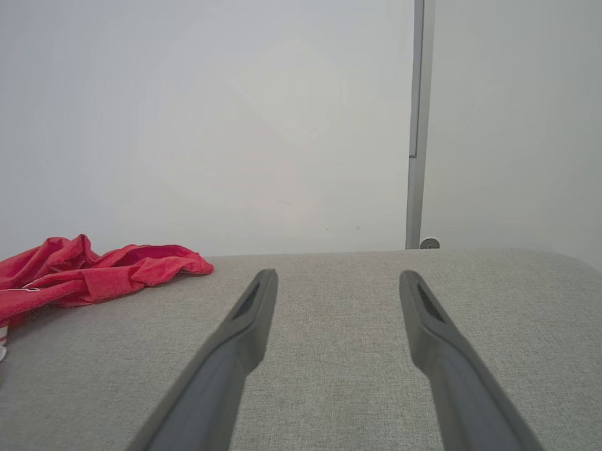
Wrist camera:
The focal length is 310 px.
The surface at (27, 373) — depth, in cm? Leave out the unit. 27.9
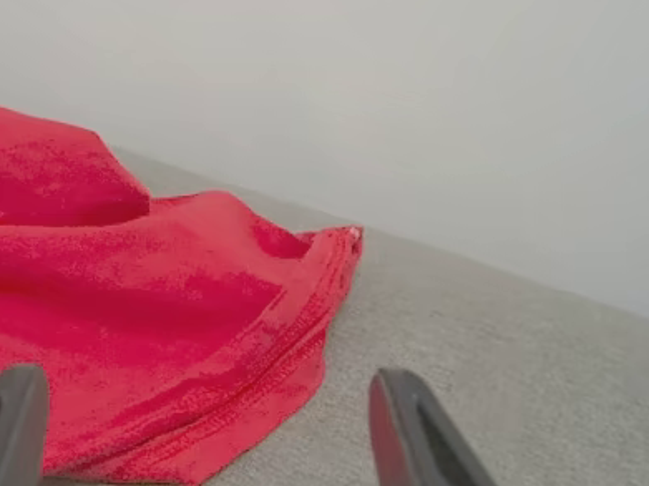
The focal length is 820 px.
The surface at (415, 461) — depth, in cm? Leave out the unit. 9.1
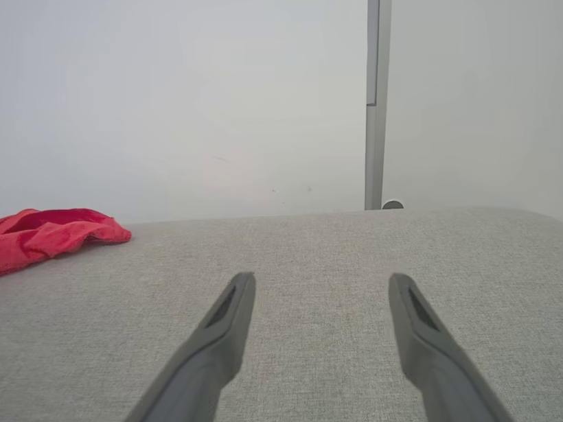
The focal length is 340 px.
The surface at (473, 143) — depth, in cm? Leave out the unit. 57.2
